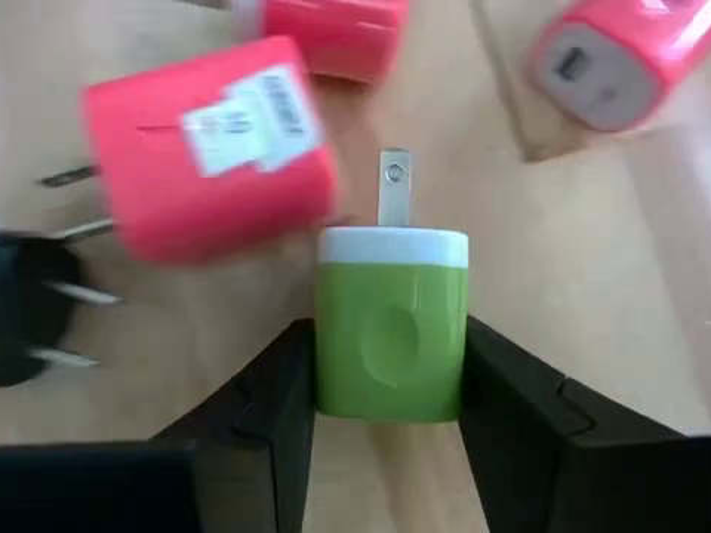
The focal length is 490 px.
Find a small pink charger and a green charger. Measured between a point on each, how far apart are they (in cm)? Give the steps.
Small pink charger: at (621, 46), depth ≈ 9.6 cm
Green charger: at (394, 267), depth ≈ 9.0 cm
Difference in the image plane ≈ 6.4 cm
Depth difference = 9.6 − 9.0 = 0.6 cm
Total distance = √(difference in the image plane² + depth difference²) = √(6.4² + 0.6²) = 6.4 cm
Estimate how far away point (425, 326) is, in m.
0.09
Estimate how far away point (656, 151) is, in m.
0.13
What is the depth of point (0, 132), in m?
0.12
